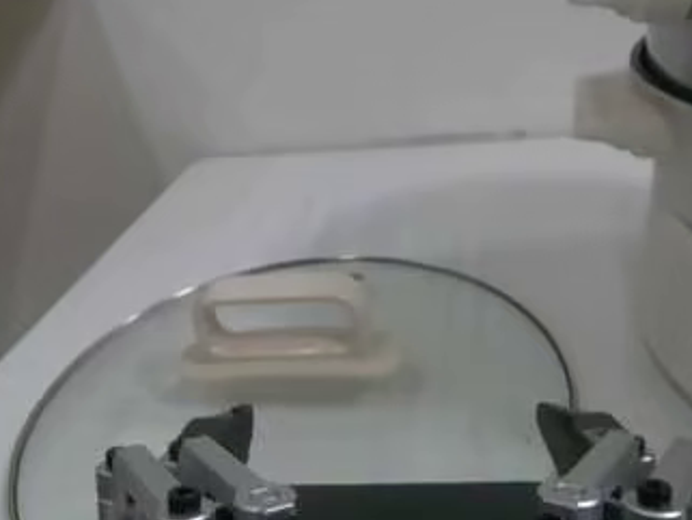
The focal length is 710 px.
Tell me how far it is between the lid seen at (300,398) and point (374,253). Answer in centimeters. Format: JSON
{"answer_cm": 16.0}

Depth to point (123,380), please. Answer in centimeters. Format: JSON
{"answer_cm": 40.8}

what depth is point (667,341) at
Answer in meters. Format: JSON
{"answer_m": 0.330}

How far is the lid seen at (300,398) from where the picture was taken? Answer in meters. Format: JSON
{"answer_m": 0.371}

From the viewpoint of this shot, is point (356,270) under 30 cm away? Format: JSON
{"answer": false}

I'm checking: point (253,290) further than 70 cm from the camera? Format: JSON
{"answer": false}

